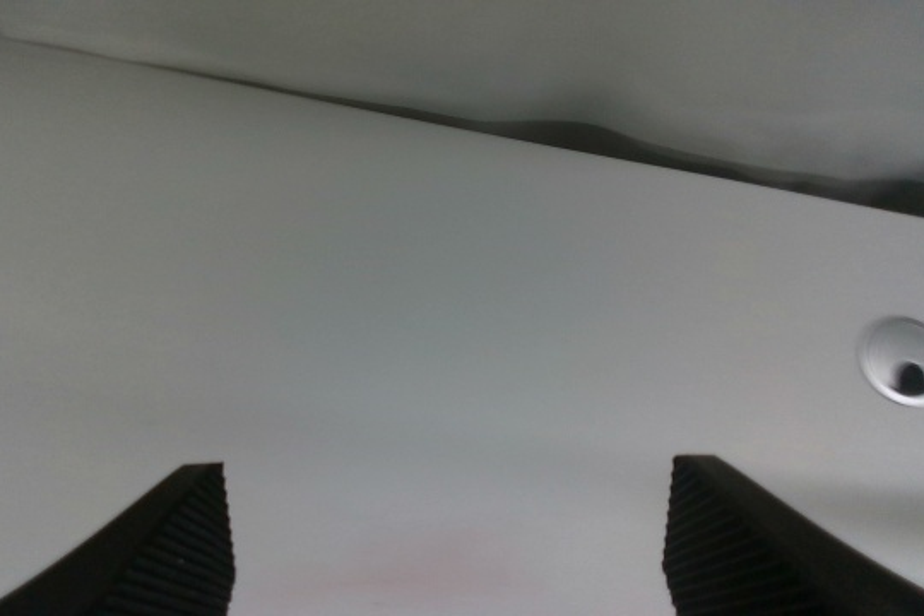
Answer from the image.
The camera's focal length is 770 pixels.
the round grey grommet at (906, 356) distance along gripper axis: 33.1 cm
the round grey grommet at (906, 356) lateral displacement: 28.2 cm right
